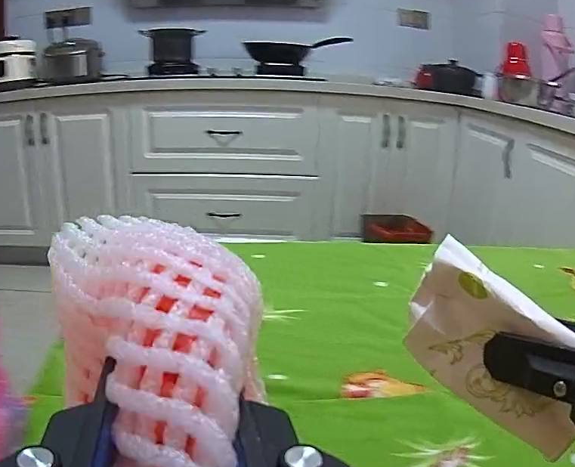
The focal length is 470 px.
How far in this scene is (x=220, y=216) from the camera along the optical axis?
1829 millimetres

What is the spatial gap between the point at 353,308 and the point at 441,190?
5.126 feet

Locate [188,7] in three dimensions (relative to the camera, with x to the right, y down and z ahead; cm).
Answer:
(-42.3, -110.1, 203.7)

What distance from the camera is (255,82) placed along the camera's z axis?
1668mm

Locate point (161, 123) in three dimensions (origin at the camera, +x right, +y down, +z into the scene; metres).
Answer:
(-0.466, -0.422, 1.693)

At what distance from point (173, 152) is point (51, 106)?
52.9 cm

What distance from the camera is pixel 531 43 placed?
5.540 feet

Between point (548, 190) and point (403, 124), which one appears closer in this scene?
point (548, 190)

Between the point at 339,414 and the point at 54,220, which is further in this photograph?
the point at 54,220

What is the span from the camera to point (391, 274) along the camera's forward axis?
52.8cm

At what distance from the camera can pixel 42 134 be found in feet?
5.400

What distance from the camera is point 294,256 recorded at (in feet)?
1.834

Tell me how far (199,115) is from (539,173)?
1.206m

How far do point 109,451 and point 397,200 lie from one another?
1.867 metres

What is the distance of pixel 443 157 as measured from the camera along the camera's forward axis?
1832 millimetres

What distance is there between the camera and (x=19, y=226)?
1.766m

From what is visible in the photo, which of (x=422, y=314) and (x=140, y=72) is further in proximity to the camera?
(x=140, y=72)
